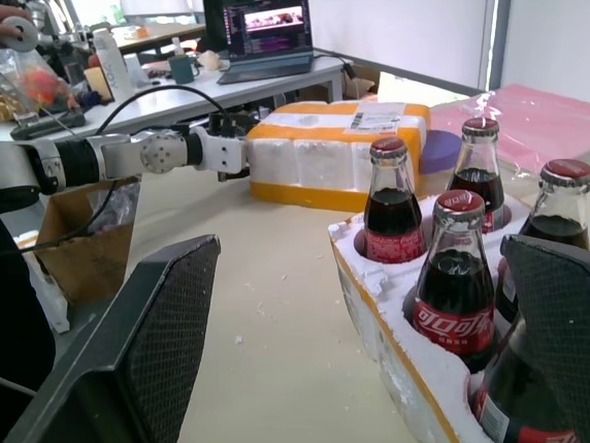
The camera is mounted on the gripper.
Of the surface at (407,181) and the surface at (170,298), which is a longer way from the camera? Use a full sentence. Of the surface at (407,181) and the surface at (170,298), the more distant from the viewpoint is the surface at (407,181).
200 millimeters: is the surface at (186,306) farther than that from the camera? No
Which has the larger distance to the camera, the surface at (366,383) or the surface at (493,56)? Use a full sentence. Given the surface at (366,383) and the surface at (493,56), the farther one from the lens is the surface at (493,56).
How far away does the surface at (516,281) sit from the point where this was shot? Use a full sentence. The photo places the surface at (516,281) at a depth of 97 millimeters.
